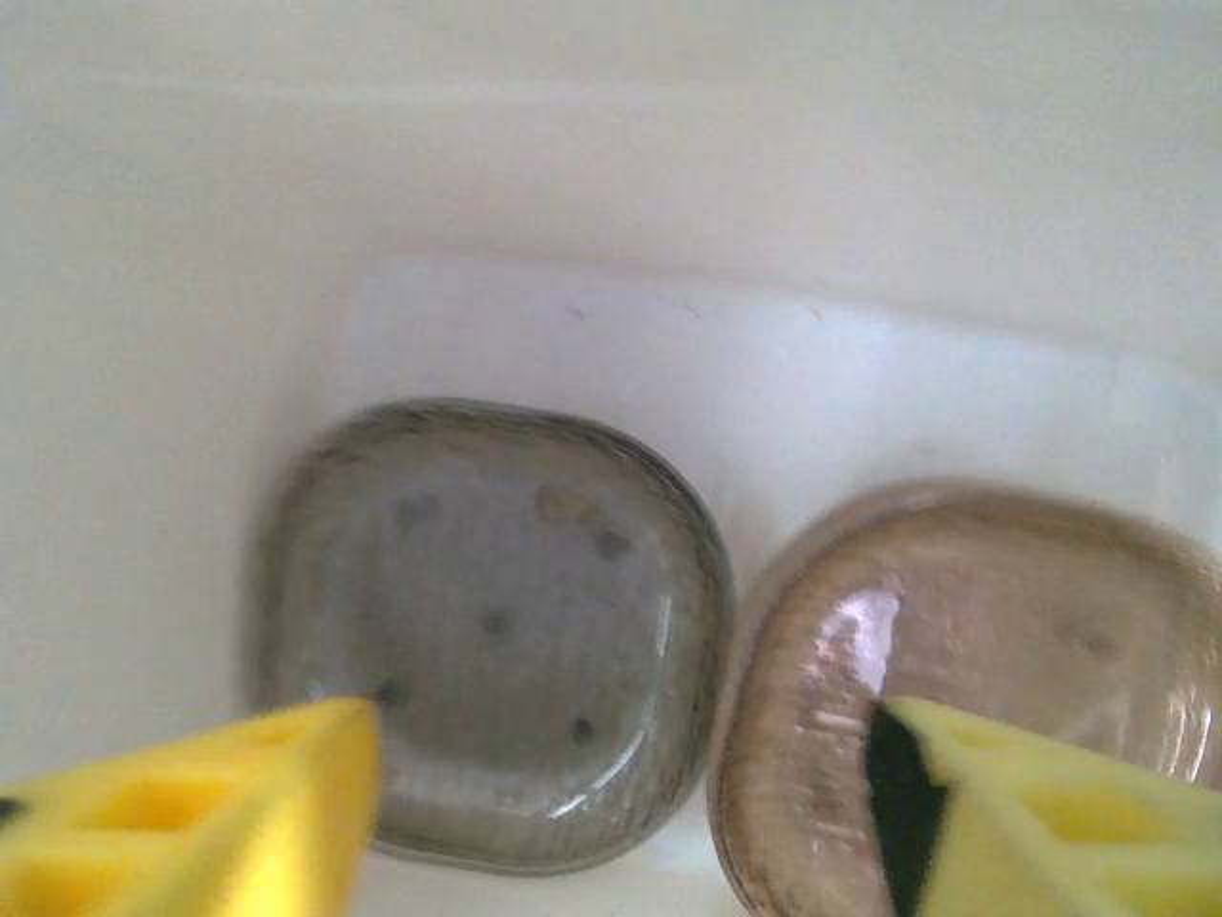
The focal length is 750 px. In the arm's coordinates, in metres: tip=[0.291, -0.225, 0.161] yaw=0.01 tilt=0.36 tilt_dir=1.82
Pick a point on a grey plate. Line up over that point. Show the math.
Grey plate: at (501, 621)
Going straight down, the gripper lands at: (657, 521)
Offset right in the picture ≈ -0.052 m
Offset up in the picture ≈ -0.035 m
Picture right, in the arm's axes = (cos(yaw), sin(yaw)) = (cos(0.01), sin(0.01)) = (1.000, 0.010)
Picture up, in the arm's axes = (-sin(yaw), cos(yaw)) = (-0.010, 1.000)
Move = offset right · picture right + offset up · picture up = -0.052 · (1.000, 0.010) + (-0.035) · (-0.010, 1.000) = (-0.052, -0.036) m
Target = tip + move = (0.291, -0.225) + (-0.052, -0.036) = (0.239, -0.261) m
Length of the move = √((-0.052)² + (-0.036)²) = 0.063 m
Already lined up (within 0.02 m)? 0.063 ≥ 0.02, so no
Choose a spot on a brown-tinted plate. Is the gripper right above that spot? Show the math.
Brown-tinted plate: at (965, 660)
Going straight down, the gripper lands at: (657, 521)
Offset right in the picture ≈ 0.094 m
Offset up in the picture ≈ -0.041 m
Picture right, in the arm's axes = (cos(yaw), sin(yaw)) = (cos(0.01), sin(0.01)) = (1.000, 0.010)
Picture up, in the arm's axes = (-sin(yaw), cos(yaw)) = (-0.010, 1.000)
Move = offset right · picture right + offset up · picture up = 0.094 · (1.000, 0.010) + (-0.041) · (-0.010, 1.000) = (0.094, -0.040) m
Target = tip + move = (0.291, -0.225) + (0.094, -0.040) = (0.385, -0.265) m
Length of the move = √(0.094² + (-0.040)²) = 0.102 m
Lined up (within 0.02 m)? 0.102 ≥ 0.02, so no
